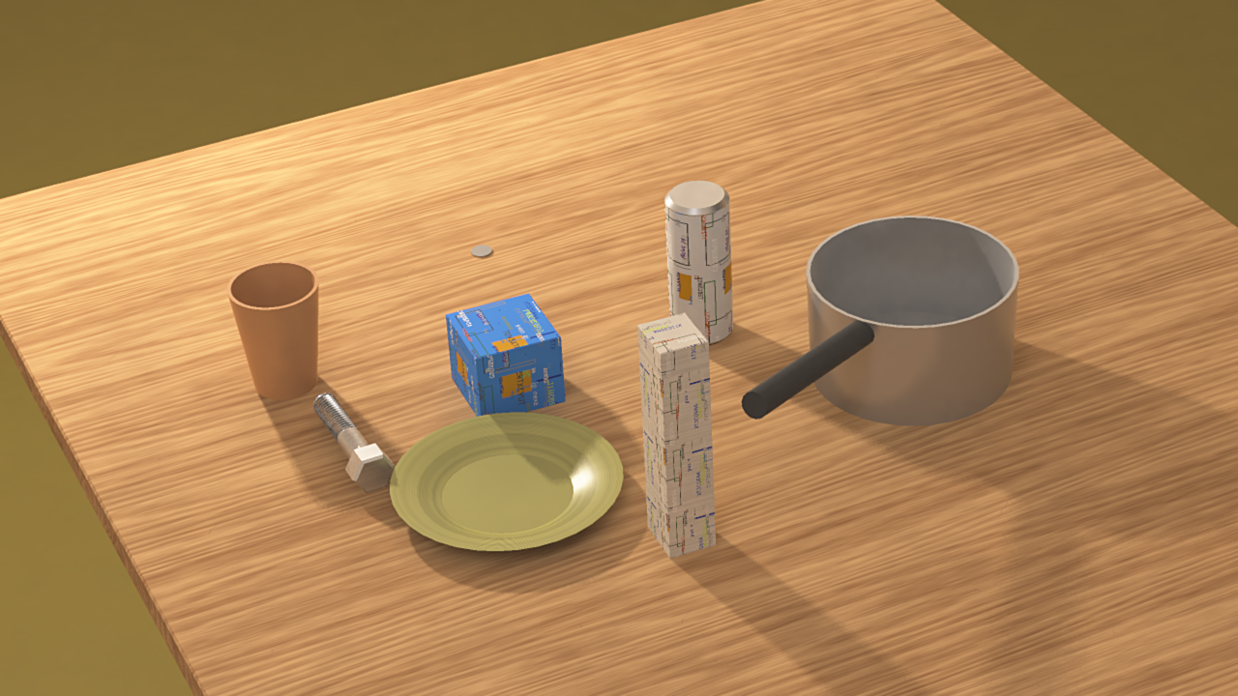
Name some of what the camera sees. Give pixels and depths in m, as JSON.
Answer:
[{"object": "plate", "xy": [506, 481], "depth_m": 2.171}, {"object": "can", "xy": [700, 256], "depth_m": 2.271}]

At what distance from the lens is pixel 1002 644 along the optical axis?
198.6 cm

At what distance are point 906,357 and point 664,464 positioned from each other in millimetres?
249

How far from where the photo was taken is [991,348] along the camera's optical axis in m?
2.20

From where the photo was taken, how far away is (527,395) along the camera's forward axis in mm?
2247

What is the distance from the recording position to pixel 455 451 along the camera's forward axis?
219.7cm

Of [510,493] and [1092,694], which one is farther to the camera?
[510,493]

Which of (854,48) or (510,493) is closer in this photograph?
(510,493)

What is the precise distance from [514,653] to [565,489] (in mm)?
194

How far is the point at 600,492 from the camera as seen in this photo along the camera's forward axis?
2.14 meters

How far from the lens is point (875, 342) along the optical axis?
7.143ft

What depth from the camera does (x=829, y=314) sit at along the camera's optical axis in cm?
219.7

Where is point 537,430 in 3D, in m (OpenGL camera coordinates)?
(-0.065, -0.066, -2.211)

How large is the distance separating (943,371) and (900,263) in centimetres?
16.3

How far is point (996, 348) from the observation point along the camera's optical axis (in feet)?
7.23

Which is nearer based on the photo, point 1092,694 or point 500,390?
point 1092,694

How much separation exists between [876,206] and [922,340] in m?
0.36

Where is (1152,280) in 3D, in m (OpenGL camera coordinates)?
(0.456, 0.057, -2.376)
